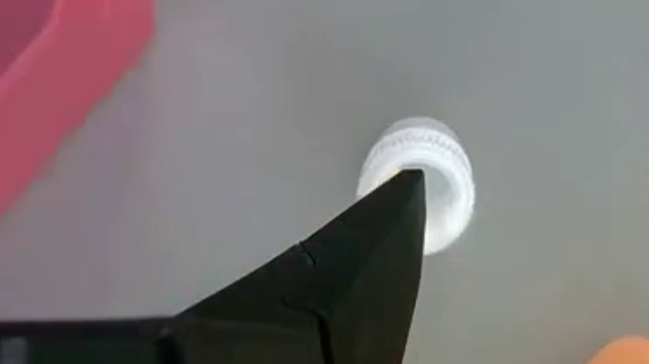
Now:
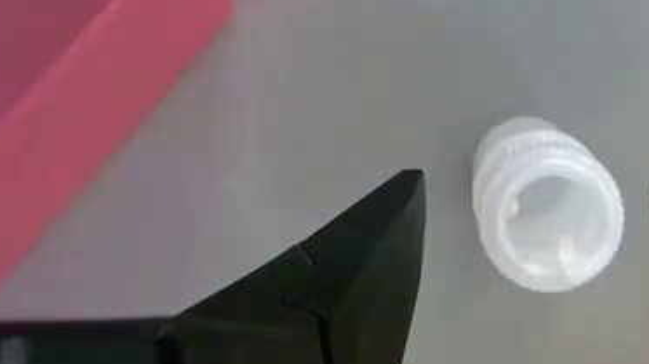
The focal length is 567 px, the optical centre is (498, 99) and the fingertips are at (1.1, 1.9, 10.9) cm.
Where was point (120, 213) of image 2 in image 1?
[56, 217]
